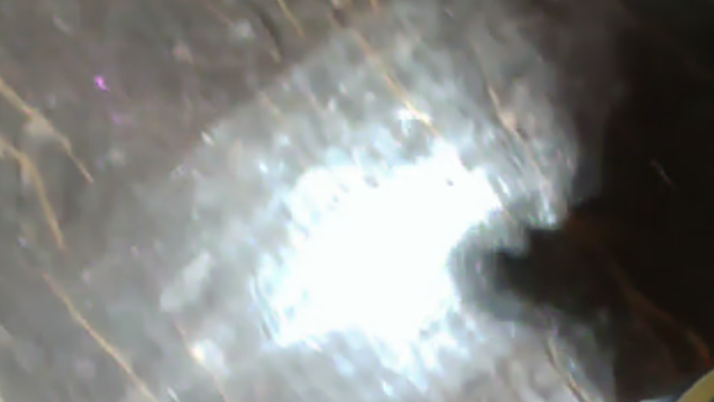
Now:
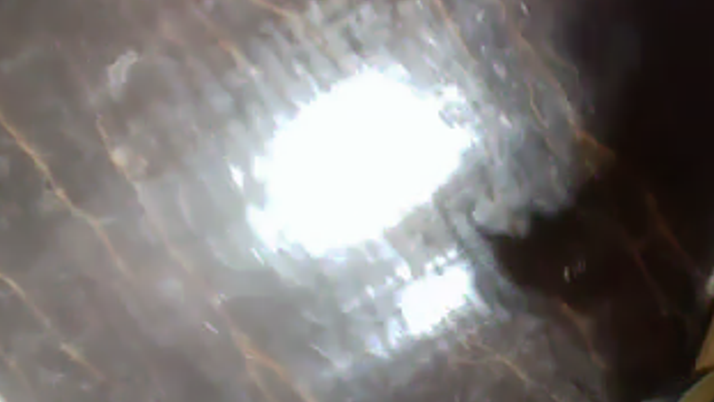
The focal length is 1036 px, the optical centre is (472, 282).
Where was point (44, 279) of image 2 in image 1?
out of view
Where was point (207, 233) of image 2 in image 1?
out of view
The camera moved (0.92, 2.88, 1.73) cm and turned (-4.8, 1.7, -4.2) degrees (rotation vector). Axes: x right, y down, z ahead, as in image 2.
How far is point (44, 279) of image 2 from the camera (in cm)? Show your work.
Match in image 1: out of view, so can't triangulate
Depth by eye ~ 37.0 cm
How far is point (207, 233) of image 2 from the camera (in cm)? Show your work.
Match in image 1: out of view, so can't triangulate
Depth by eye ~ 36.7 cm
